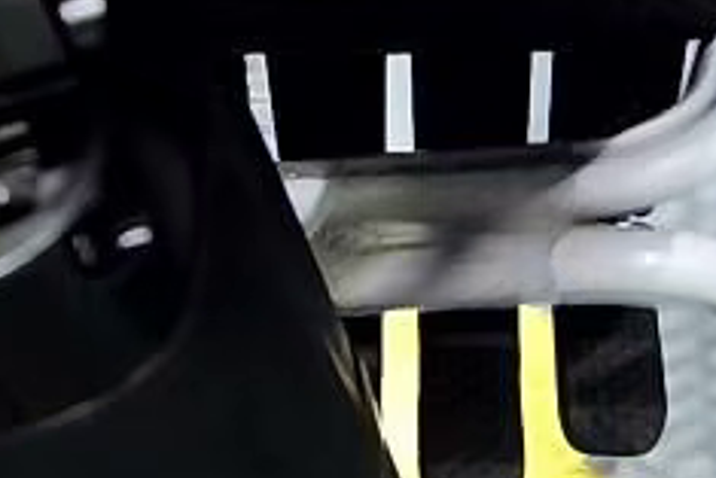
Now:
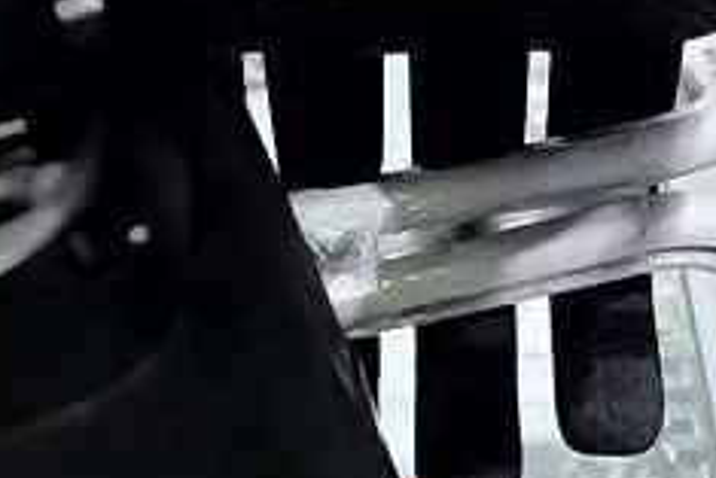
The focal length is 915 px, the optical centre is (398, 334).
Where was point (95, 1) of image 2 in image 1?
on the gripper
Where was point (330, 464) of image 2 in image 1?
on the gripper
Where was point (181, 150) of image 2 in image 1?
on the gripper
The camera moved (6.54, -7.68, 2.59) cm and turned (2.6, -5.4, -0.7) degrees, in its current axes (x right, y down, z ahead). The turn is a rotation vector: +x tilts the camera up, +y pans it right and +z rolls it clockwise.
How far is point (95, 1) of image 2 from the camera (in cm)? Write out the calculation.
Same point in image 1: it moves with the camera, so can't triangulate
Estimated depth ≈ 5.5 cm
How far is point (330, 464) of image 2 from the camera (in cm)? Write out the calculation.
Same point in image 1: it moves with the camera, so can't triangulate
Estimated depth ≈ 7.4 cm
